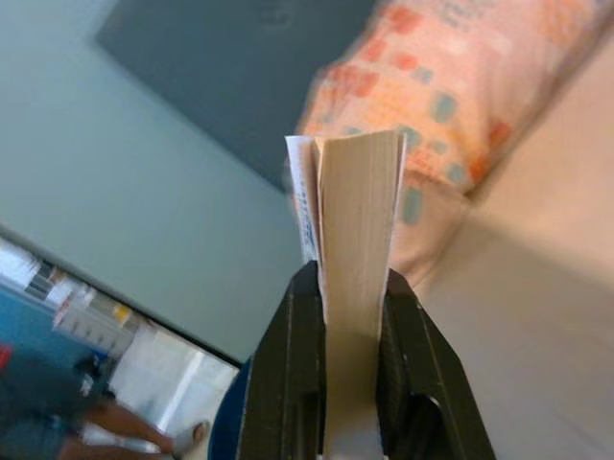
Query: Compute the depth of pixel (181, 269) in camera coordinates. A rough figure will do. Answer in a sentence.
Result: The camera is separated from pixel (181, 269) by 832 mm.
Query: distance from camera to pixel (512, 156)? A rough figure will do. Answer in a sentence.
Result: Seen from the camera, pixel (512, 156) lies at a depth of 423 mm.
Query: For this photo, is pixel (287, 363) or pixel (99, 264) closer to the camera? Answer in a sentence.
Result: For pixel (287, 363) versus pixel (99, 264), closer to the camera is pixel (287, 363).
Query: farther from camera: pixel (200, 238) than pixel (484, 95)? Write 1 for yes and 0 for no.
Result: 1
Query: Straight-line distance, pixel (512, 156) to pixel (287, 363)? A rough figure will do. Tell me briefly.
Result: Straight-line distance, pixel (512, 156) to pixel (287, 363): 436 mm.
